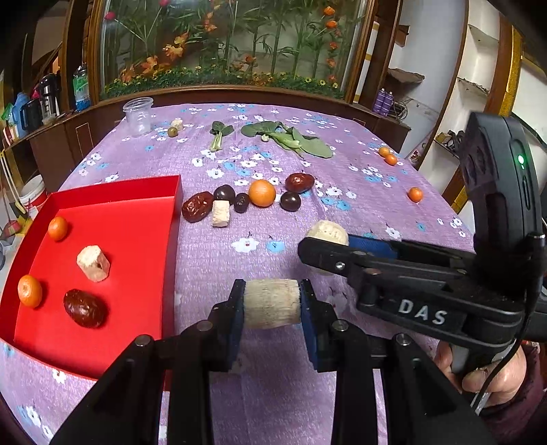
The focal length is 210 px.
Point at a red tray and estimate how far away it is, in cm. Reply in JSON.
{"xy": [132, 220], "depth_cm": 21.7}
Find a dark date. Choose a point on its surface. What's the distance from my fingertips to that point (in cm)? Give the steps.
Where the fingertips would meet: pixel (272, 285), depth: about 13.1 cm
Dark date: pixel (198, 206), depth: about 22.6 cm
Forward = object depth - fingertip depth = 22.6 - 13.1 = 9.5 cm
Right of the fingertips: about -8.4 cm
Down from the fingertips: about -6.2 cm
Distance = sqrt(forward^2 + right^2 + down^2) = sqrt(9.5^2 + (-8.4)^2 + (-6.2)^2) = 14.1 cm
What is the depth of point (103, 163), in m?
0.298
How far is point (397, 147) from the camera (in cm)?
148.7
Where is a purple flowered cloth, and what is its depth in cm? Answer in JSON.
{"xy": [272, 397], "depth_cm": 12.1}
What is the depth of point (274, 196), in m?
0.266
